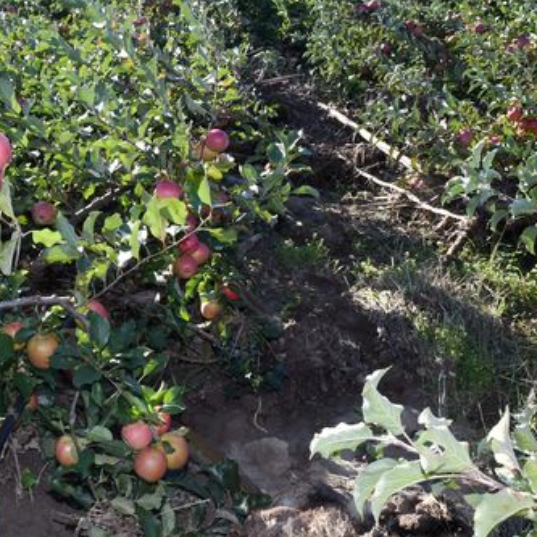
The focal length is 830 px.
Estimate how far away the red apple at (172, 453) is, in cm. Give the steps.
Endpoints: (174, 431), (174, 470)
Actual size ~ 8.5 cm
Size in pixels = 470 - 431 = 39 px
Depth = focal length * actual size / size in pixels = 830 * 8.5 / 39 = 180.9 cm
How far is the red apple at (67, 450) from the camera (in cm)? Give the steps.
Endpoints: (66, 434), (66, 466)
Actual size ~ 6.8 cm
Size in pixels = 466 - 434 = 32 px
Depth = focal length * actual size / size in pixels = 830 * 6.8 / 32 = 176.4 cm
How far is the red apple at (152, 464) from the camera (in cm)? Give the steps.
Endpoints: (151, 446), (151, 482)
Actual size ~ 7.5 cm
Size in pixels = 482 - 446 = 36 px
Depth = focal length * actual size / size in pixels = 830 * 7.5 / 36 = 172.9 cm
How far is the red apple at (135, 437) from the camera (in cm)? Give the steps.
Endpoints: (121, 435), (152, 435)
Actual size ~ 6.4 cm
Size in pixels = 152 - 121 = 31 px
Depth = focal length * actual size / size in pixels = 830 * 6.4 / 31 = 171.4 cm
